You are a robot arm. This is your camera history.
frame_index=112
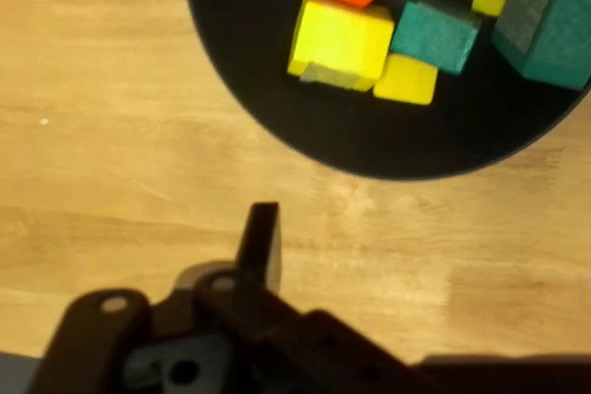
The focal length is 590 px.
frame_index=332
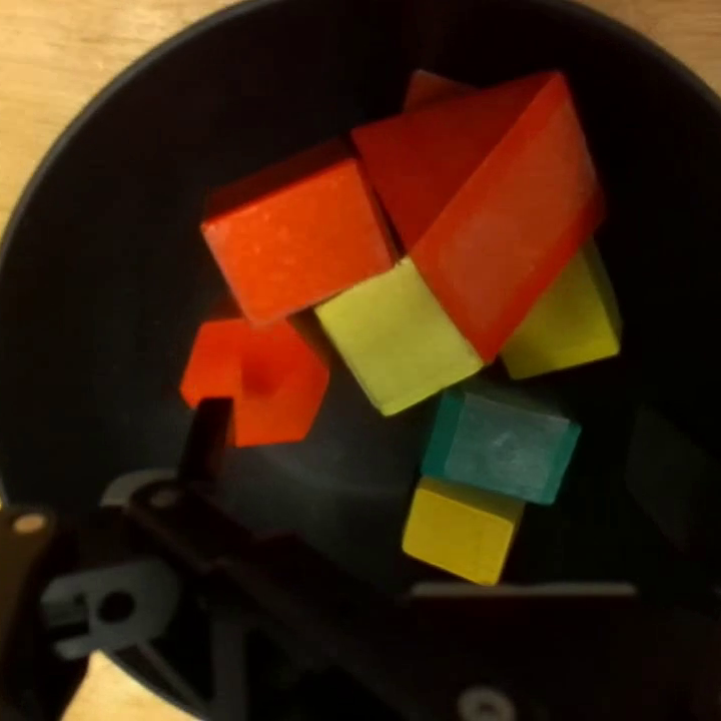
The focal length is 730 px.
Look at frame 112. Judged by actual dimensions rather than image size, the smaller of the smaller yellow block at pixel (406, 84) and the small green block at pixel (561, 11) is the smaller yellow block.
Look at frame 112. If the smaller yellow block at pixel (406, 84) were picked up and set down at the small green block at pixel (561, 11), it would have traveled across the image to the right.
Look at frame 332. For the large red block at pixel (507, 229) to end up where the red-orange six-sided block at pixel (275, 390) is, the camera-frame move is 4.9 cm left, 3.4 cm down and 3.7 cm forward.
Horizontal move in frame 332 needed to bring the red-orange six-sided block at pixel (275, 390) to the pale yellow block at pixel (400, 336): right.
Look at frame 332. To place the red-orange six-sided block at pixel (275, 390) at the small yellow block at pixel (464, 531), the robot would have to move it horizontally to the right in the image.
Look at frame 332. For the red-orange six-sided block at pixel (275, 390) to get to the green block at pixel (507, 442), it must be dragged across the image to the right.
